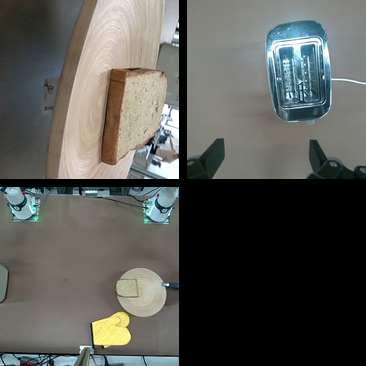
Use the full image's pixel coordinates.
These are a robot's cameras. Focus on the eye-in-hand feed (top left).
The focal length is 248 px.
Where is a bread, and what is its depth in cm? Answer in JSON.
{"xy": [132, 114], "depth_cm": 26.9}
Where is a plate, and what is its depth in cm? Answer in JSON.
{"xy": [82, 113], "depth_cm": 19.9}
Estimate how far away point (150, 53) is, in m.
0.310
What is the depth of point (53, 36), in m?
0.259
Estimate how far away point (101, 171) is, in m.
0.273
